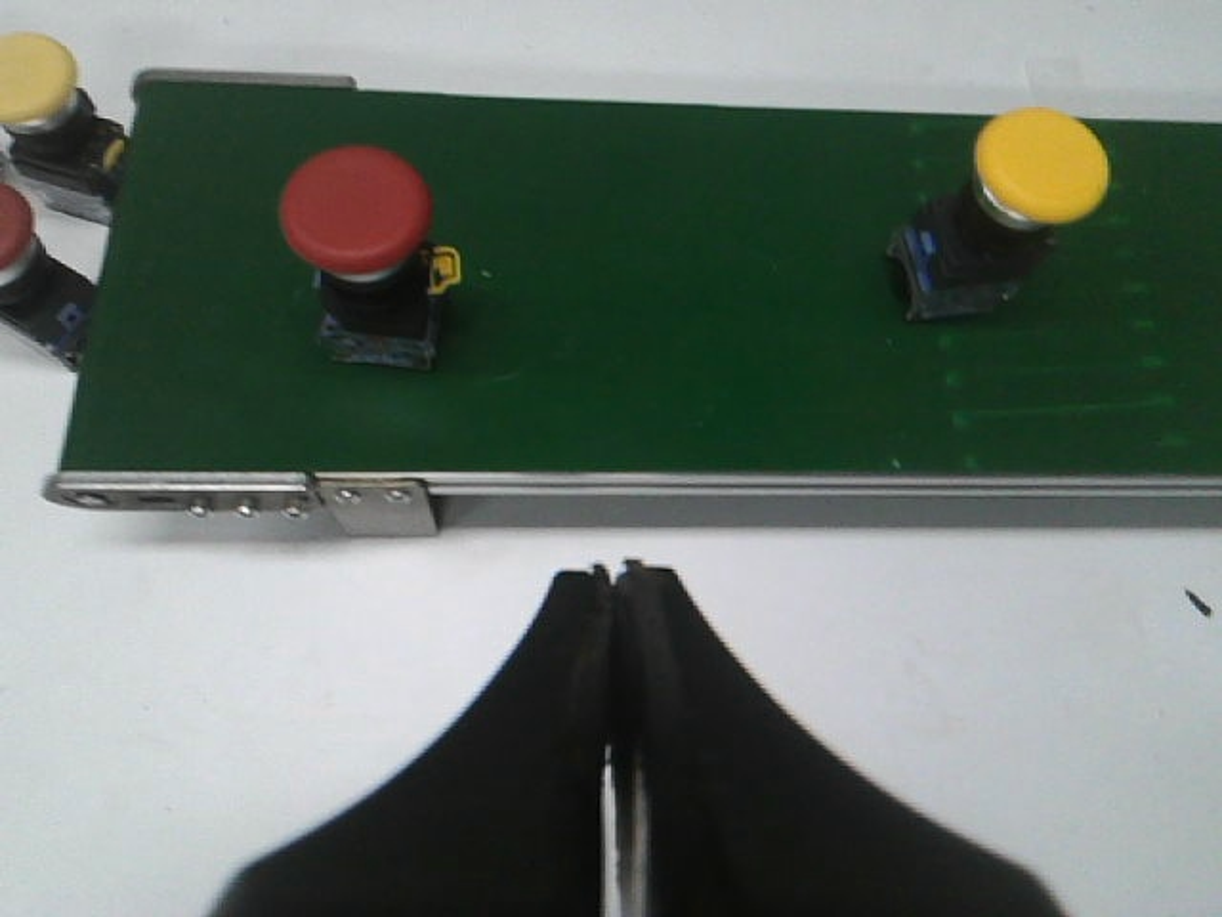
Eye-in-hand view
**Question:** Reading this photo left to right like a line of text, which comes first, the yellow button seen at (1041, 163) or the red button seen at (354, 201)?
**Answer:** The red button.

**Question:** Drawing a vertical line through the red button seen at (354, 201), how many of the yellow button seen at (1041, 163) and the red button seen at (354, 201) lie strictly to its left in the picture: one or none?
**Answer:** None.

